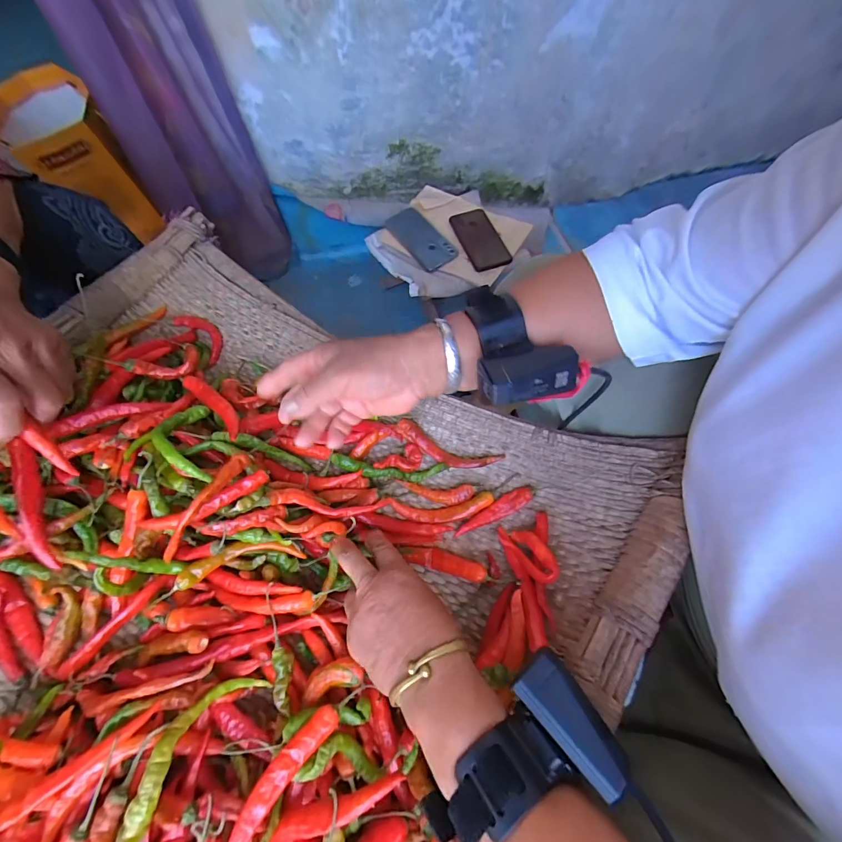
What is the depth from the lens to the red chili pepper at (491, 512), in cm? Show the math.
Opposite edges: (454, 532), (533, 491)
True size parallel to the image plane ≈ 8.6 cm
Size in pixels = sqrt((533 - 454)^2 + (532 - 491)^2) = 89 px
Focal length ≈ 380 px
Distance from the camera = focal length * true size / size in pixels = 380 * 8.6 / 89 = 36.7 cm
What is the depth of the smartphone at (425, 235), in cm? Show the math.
Opposite edges: (398, 212), (445, 264)
True size parallel to the image plane ≈ 14.2 cm
Size in pixels = sqrt((445 - 398)^2 + (264 - 212)^2) = 70 px
Distance from the camera = focal length * true size / size in pixels = 380 * 14.2 / 70 = 77.1 cm
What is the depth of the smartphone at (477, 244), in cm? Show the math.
Opposite edges: (465, 212), (496, 268)
True size parallel to the image plane ≈ 12.9 cm
Size in pixels = sqrt((496 - 465)^2 + (268 - 212)^2) = 64 px
Distance from the camera = focal length * true size / size in pixels = 380 * 12.9 / 64 = 76.6 cm
